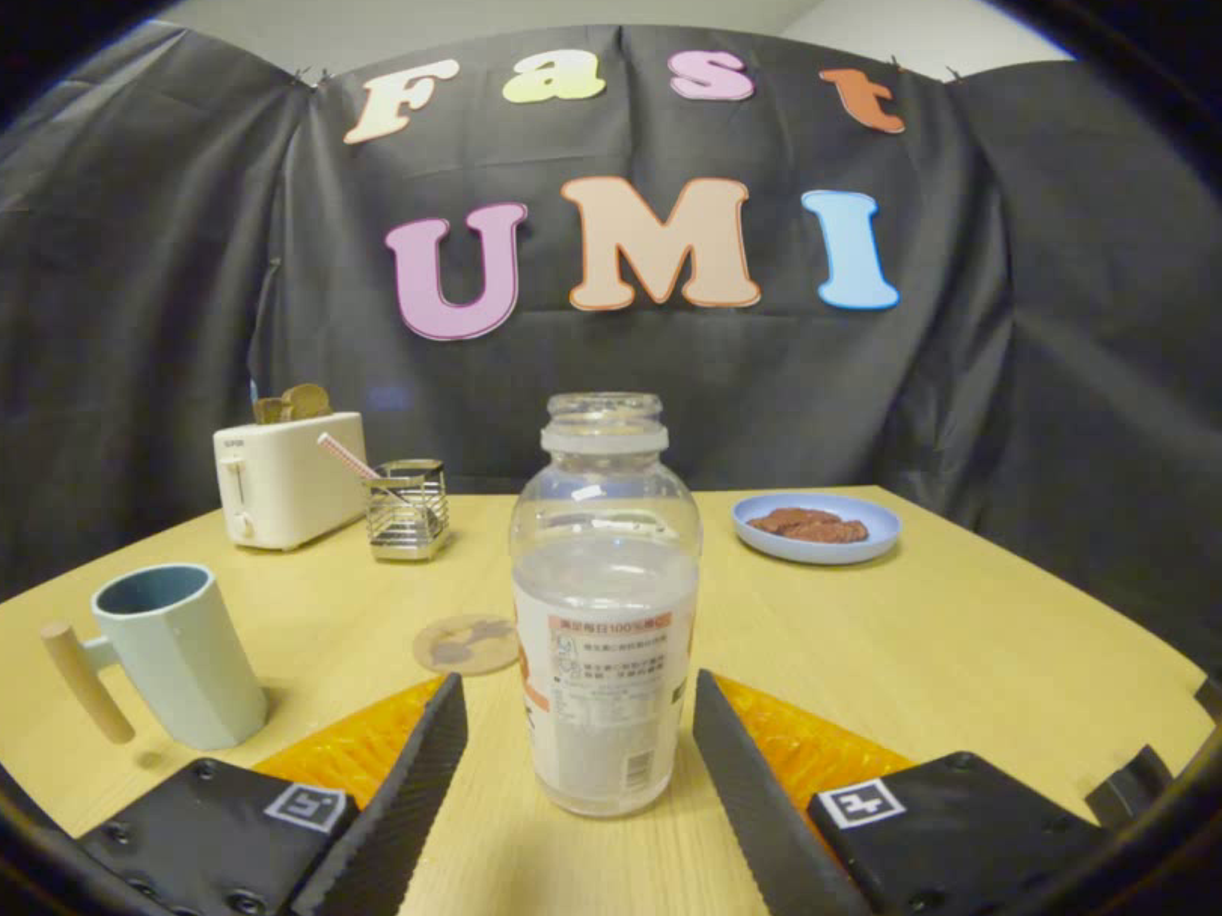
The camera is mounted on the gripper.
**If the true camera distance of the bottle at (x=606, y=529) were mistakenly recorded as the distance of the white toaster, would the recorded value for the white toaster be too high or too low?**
too low

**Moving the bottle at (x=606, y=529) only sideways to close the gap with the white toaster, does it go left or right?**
left

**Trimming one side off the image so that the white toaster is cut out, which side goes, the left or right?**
left

